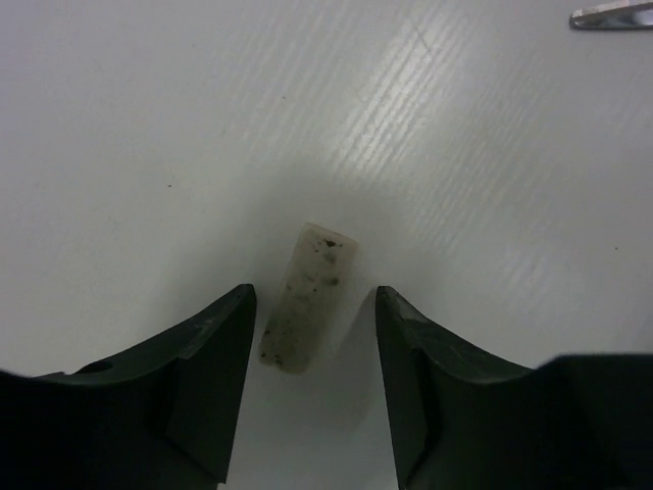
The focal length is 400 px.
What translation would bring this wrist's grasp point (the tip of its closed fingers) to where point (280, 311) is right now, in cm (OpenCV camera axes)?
(-1.2, 0.6, -0.6)

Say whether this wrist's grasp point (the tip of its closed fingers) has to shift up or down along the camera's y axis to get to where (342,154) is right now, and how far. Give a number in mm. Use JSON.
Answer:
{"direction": "up", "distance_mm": 50}

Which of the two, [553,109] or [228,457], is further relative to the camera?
[553,109]

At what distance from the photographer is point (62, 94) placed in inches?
5.47

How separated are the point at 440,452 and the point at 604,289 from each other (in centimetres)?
11.8

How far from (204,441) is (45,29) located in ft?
0.480

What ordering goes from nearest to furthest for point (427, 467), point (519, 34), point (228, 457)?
point (427, 467) → point (228, 457) → point (519, 34)

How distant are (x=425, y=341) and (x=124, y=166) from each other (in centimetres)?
12.0

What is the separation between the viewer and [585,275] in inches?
5.76

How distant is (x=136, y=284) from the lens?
14.7 cm

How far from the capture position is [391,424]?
111 mm

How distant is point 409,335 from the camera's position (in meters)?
0.094

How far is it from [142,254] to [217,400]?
0.072 m

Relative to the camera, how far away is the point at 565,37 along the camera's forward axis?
0.136m

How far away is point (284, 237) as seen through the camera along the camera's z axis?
14.5 cm

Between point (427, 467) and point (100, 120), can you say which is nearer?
point (427, 467)

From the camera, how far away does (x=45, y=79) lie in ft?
0.454

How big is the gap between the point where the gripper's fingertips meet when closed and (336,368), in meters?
0.029

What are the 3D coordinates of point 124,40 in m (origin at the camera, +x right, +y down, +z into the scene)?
(-0.071, -0.073, 0.137)

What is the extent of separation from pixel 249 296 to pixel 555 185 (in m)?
0.116

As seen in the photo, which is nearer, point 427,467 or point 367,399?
point 427,467

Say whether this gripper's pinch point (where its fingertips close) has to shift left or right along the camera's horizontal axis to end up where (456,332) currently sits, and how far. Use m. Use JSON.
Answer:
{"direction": "right", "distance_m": 0.054}

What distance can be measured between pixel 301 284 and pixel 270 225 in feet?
0.079

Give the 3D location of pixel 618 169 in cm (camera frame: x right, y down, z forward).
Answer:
(10.4, -2.9, 14.2)

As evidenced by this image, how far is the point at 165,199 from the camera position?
14.3 centimetres

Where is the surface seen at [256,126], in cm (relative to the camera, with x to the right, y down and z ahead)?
(-2.6, -4.4, 14.0)

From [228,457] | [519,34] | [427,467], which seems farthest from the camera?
[519,34]
